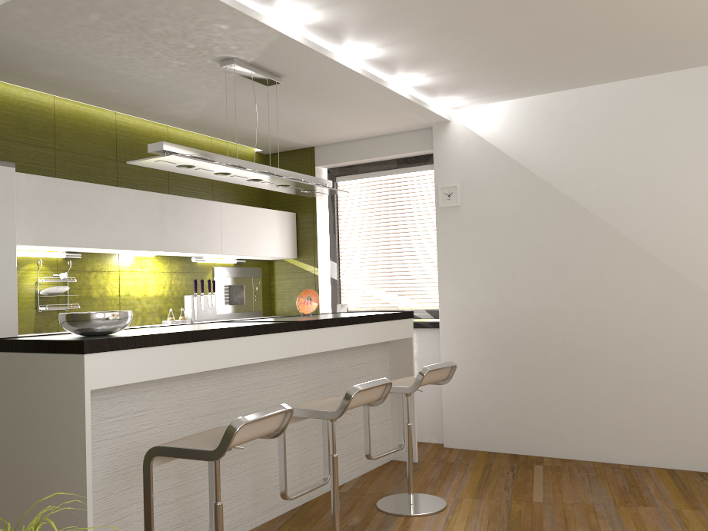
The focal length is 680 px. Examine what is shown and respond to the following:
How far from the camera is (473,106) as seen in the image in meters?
5.49

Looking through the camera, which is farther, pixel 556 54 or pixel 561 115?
pixel 561 115

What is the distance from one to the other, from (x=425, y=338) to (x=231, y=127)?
7.82ft

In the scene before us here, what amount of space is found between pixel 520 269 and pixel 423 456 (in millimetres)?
1631

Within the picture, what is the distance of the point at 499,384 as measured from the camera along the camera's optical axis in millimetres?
5340

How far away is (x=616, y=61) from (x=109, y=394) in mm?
3725

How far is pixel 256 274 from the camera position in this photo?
6.42m

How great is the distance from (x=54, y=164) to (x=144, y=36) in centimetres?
149

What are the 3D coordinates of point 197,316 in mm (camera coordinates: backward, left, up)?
(-5532, 1269, -419)

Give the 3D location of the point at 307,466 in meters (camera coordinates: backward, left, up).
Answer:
(-4.23, 0.29, -1.25)

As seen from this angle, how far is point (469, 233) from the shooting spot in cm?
549

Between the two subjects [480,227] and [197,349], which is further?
[480,227]

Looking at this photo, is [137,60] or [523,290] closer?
[137,60]

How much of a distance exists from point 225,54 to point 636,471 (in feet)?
12.5

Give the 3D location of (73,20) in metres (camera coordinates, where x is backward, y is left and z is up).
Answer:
(-3.35, 1.38, 1.20)

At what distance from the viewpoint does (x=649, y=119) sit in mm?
4828

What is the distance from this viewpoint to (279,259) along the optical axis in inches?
257

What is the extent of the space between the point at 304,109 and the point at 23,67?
191 cm

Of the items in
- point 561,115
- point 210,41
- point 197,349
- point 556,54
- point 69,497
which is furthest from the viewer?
point 561,115

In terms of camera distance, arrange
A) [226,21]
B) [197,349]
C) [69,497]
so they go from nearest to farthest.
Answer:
[69,497] → [197,349] → [226,21]

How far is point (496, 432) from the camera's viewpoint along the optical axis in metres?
5.34

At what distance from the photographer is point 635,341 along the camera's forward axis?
4.85 m

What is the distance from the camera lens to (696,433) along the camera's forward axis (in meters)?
4.64
